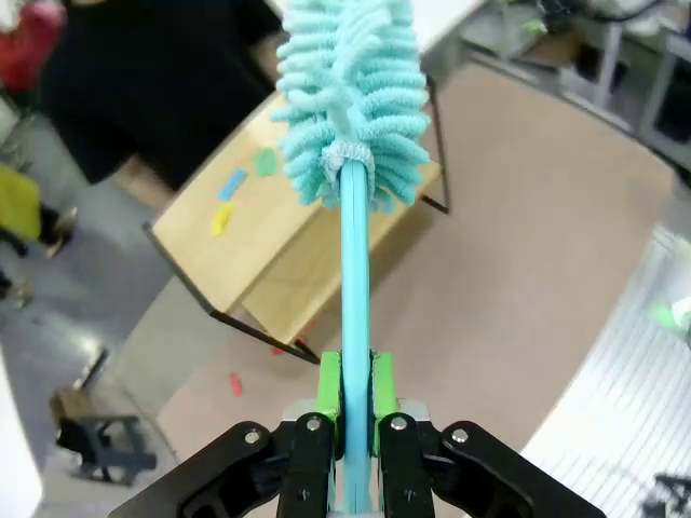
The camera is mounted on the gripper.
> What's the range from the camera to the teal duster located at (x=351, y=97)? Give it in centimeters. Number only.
13.7
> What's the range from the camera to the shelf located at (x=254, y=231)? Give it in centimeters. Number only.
46.4
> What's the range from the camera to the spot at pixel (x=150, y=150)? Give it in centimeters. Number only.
69.4
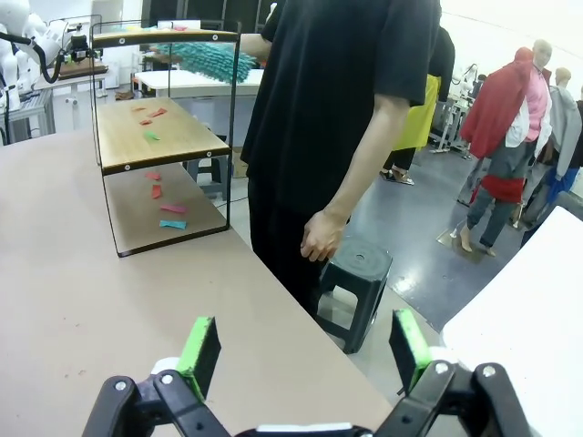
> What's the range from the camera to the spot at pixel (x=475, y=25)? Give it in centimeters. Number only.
402.2
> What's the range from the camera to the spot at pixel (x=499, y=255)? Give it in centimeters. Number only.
230.7
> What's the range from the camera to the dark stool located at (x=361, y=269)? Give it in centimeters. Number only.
125.0
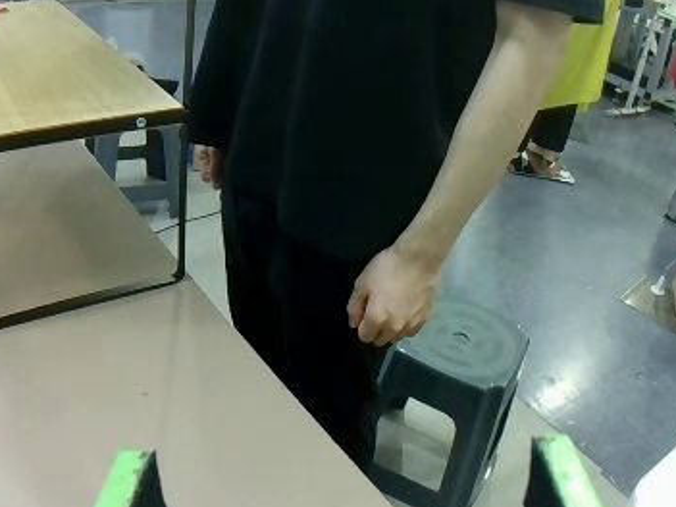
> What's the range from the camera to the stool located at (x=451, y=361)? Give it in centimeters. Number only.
126.0
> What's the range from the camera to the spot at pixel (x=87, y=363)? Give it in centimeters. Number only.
49.2
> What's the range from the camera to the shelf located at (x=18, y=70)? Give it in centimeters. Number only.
53.7
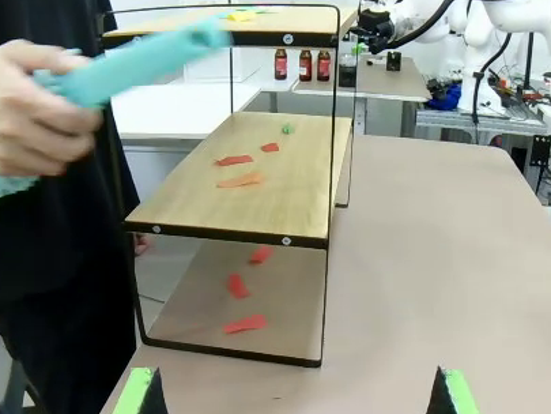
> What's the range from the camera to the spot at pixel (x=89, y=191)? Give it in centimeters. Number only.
69.6
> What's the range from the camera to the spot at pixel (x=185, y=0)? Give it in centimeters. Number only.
207.7
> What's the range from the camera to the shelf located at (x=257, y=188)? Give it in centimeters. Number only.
53.7
